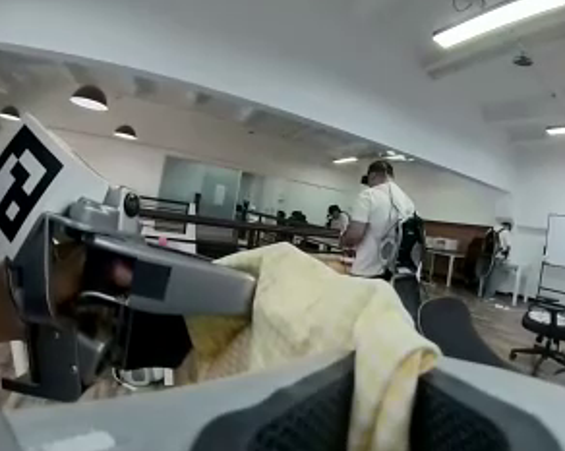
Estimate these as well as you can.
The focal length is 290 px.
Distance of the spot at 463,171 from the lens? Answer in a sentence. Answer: From the viewpoint of this photo, the spot at 463,171 is 4.14 metres away.
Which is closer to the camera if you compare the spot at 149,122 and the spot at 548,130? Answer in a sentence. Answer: Between the spot at 149,122 and the spot at 548,130, the lens is nearest to the spot at 548,130.
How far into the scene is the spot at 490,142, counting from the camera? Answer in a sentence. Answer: By my estimate, the spot at 490,142 is 4.38 metres from the camera.
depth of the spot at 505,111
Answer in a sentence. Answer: From the lens, the spot at 505,111 is about 3.97 metres away.
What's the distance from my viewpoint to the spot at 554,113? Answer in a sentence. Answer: From where the picture was taken, the spot at 554,113 is about 3.34 metres away.
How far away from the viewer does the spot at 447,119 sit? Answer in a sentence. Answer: Relative to the camera, the spot at 447,119 sits at a depth of 3.97 metres.
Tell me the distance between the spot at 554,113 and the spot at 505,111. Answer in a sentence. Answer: Taking depth into account, the spot at 554,113 and the spot at 505,111 are 0.88 metres apart.
